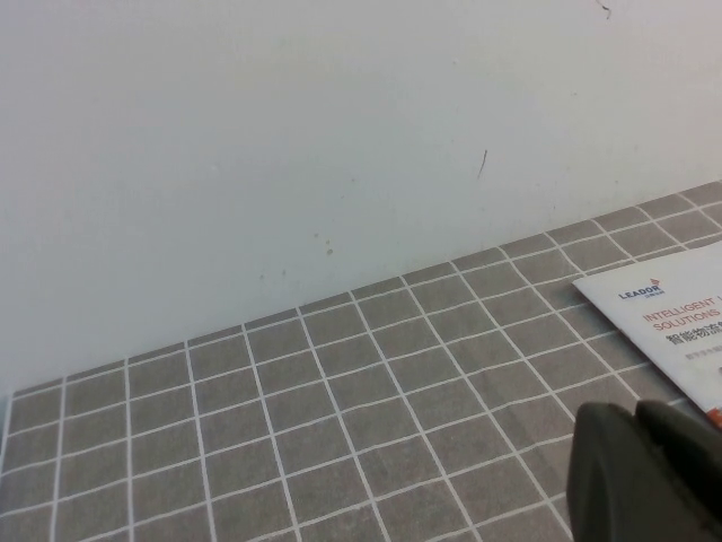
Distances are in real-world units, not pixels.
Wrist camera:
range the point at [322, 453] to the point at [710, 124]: 484 mm
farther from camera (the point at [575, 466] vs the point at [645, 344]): the point at [645, 344]
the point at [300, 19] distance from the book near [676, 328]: 358 mm
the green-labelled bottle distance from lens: not in the image
